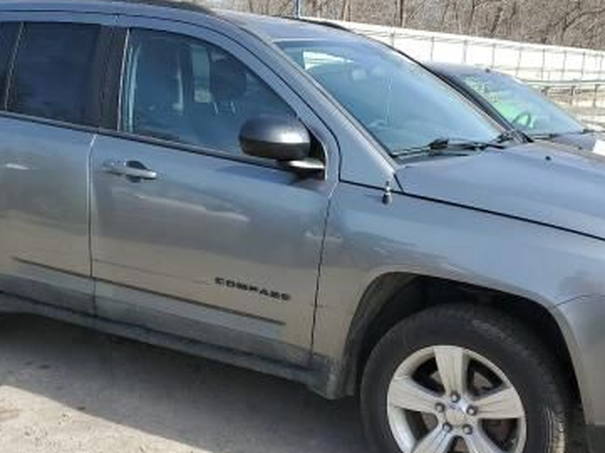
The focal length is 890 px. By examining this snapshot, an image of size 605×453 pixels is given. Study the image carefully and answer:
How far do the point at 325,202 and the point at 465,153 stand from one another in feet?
2.34

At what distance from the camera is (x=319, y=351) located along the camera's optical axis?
11.9 ft

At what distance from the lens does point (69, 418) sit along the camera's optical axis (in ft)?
13.4

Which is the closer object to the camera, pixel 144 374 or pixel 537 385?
pixel 537 385

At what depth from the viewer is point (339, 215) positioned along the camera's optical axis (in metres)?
3.48

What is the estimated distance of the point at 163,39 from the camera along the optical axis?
4.12m

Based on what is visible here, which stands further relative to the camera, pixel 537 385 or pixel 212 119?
pixel 212 119

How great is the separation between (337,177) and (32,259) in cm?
174

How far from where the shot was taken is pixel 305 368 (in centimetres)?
368

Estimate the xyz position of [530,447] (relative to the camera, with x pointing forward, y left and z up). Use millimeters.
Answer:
(3186, -825, -798)

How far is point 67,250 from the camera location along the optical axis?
4.24 meters

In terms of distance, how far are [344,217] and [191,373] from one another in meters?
1.63

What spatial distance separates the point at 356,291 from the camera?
3.45 m

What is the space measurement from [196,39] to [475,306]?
1.74 m

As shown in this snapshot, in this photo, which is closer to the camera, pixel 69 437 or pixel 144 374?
pixel 69 437

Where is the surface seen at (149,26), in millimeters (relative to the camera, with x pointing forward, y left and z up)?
(4156, 702, 920)

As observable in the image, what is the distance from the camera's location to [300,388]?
458 centimetres

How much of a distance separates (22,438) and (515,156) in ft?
8.06

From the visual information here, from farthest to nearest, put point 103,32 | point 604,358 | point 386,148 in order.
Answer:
point 103,32, point 386,148, point 604,358

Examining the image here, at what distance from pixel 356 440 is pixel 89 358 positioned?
166 cm

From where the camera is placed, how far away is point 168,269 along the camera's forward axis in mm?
3935

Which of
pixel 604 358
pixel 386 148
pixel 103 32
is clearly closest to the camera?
pixel 604 358

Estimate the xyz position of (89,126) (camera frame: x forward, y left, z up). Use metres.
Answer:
(4.20, 0.99, 0.46)
